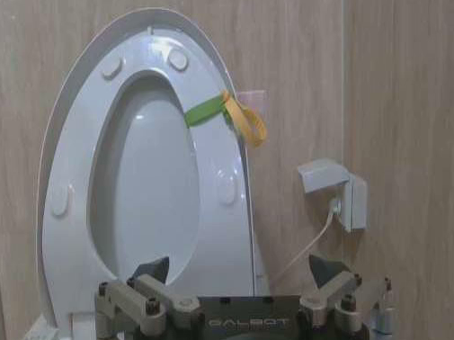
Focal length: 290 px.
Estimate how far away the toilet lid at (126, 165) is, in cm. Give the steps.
True size ~ 38.4 cm
Edge pixels: (40, 174), (244, 154)
Size in the image = sqrt((244 - 40)**2 + (174 - 154)**2) = 205 px
Depth = focal length * true size / size in the image = 290 * 38.4 / 205 = 54.3 cm
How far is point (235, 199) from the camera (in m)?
0.50
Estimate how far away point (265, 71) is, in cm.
84.9
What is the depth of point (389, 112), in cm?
60.8
